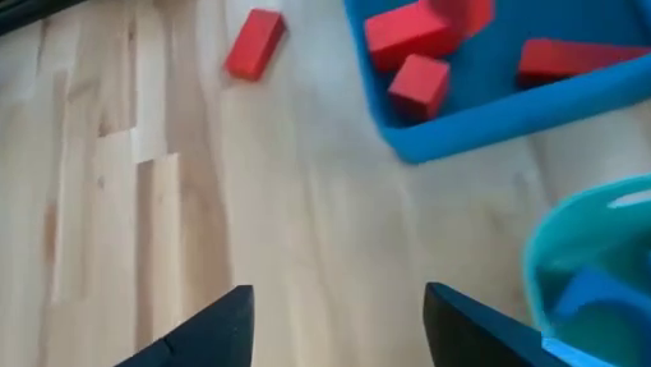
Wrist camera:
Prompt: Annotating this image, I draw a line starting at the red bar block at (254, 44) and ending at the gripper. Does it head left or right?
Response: right

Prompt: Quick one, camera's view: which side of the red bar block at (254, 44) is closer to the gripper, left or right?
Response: right

